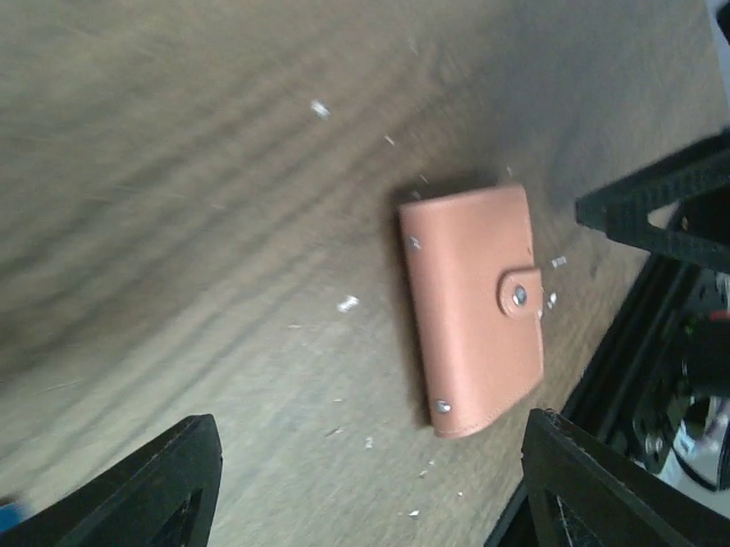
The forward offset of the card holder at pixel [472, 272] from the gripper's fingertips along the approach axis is 0.109 meters.
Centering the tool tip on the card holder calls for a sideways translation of 0.045 meters to the right.
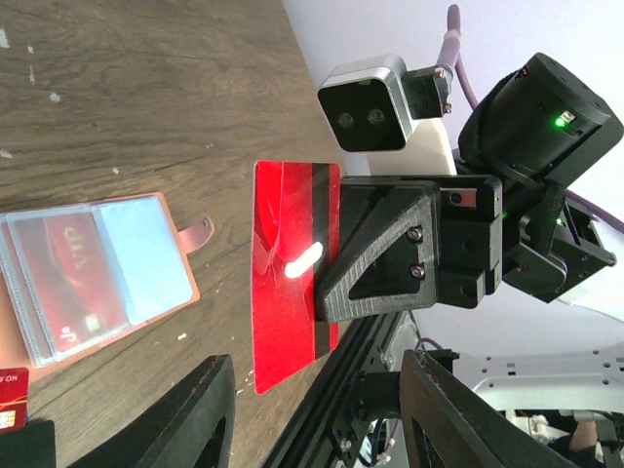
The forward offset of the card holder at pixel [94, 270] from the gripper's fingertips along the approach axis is 0.160 meters.
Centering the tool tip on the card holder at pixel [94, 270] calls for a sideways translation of 0.156 meters to the left.
